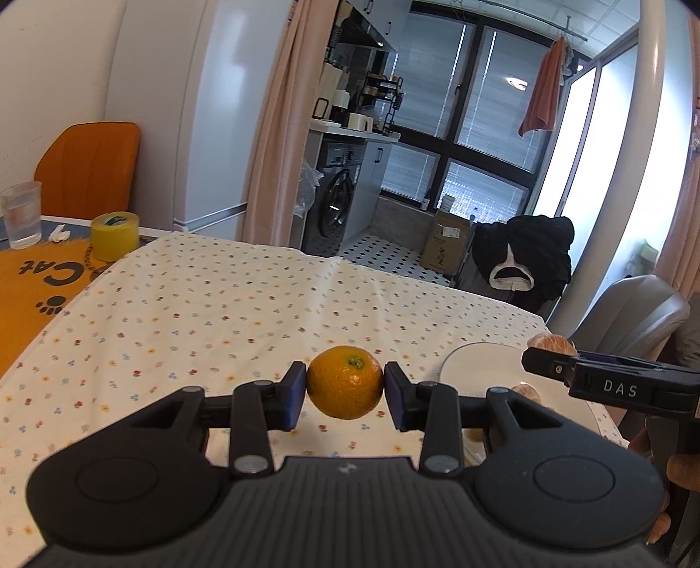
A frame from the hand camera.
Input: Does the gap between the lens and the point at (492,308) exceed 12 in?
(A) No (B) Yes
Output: B
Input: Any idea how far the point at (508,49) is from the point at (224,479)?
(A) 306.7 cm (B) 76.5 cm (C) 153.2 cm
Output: A
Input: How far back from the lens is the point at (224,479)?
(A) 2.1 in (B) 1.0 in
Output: A
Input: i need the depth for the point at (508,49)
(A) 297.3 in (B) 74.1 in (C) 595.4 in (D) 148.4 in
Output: B
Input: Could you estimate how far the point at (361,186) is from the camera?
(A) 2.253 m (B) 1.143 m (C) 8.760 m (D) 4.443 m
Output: A
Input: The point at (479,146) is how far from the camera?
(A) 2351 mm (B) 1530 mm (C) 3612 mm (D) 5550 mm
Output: A
